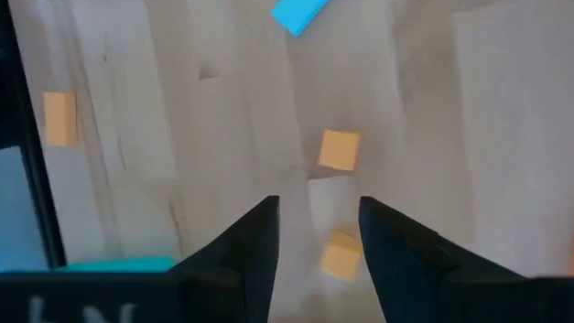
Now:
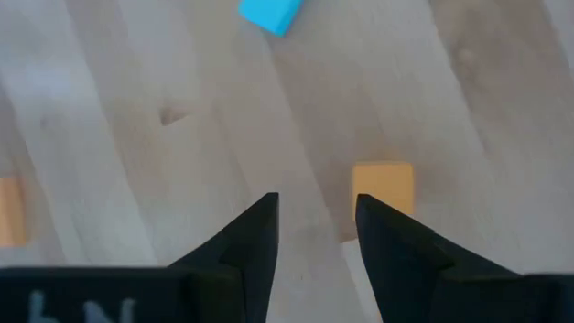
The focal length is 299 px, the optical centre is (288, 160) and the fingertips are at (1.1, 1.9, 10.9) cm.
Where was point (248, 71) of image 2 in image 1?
[269, 55]
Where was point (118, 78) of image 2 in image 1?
[170, 36]
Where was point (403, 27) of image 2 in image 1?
[373, 47]
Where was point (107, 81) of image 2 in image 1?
[161, 36]
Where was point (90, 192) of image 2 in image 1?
[134, 119]
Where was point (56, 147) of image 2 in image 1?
[111, 79]
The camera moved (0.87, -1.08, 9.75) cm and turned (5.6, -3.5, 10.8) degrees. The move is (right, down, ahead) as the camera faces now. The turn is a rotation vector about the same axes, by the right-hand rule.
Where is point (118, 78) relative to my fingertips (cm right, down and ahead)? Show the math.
In image 1: (170, 36)
Lens distortion: small
Without the rotation = (170, 36) rotated by (-5.6, 3.5, -10.8) degrees = (177, 92)
Disparity in x = 177 - 118 = 59 px
Pixels from centre = 177 - 288 = -111 px
Depth = (focal length * move right - pixels from centre * move ahead) / disparity = (299 * 0.87 - (-111) * 9.75) / 59 = (260.13 - (-1082.25)) / 59 = 1342.38 / 59 = 22.8 cm
Right of the camera ~ -13.2 cm
Down from the camera ~ -6.3 cm
Offset = (right, down, depth) - fingertips = (-13.2, -6.3, 22.8) - (1.1, 1.9, 10.9) = (-14.3, -8.2, 11.9) cm
Between the fingers? no
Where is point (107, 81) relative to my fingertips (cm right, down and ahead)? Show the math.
In image 1: (161, 36)
Lens distortion: small
Without the rotation = (161, 36) rotated by (-5.6, 3.5, -10.8) degrees = (168, 94)
Disparity in x = 168 - 107 = 61 px
Pixels from centre = 168 - 288 = -120 px
Depth = (focal length * move right - pixels from centre * move ahead) / disparity = (299 * 0.87 - (-120) * 9.75) / 61 = (260.13 - (-1170)) / 61 = 1430.13 / 61 = 23.4 cm
Right of the camera ~ -14.4 cm
Down from the camera ~ -6.2 cm
Offset = (right, down, depth) - fingertips = (-14.4, -6.2, 23.4) - (1.1, 1.9, 10.9) = (-15.5, -8.1, 12.5) cm
Between the fingers? no
